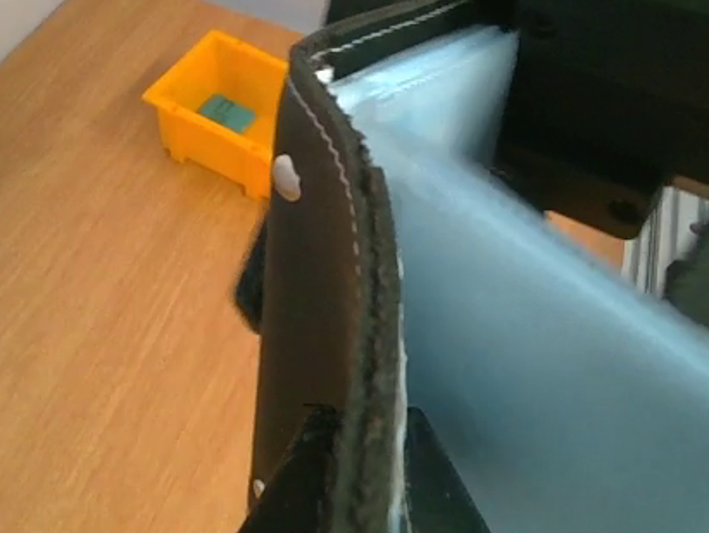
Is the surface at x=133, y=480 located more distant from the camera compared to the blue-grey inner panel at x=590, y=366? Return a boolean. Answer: true
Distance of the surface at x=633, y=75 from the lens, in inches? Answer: 4.8 in
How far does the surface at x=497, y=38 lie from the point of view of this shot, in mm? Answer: 132 mm
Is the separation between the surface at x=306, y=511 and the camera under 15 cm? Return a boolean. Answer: true
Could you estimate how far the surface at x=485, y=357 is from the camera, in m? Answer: 0.092 m
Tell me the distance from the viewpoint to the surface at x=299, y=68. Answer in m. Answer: 0.102 m
